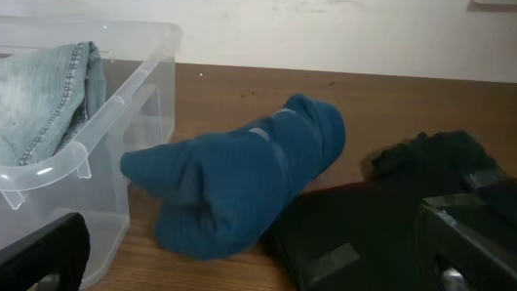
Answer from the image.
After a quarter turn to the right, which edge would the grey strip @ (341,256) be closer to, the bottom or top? bottom
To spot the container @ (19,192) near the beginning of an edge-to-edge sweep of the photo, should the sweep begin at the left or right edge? left
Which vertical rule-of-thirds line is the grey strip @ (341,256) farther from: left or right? left
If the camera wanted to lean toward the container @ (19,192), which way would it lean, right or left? left
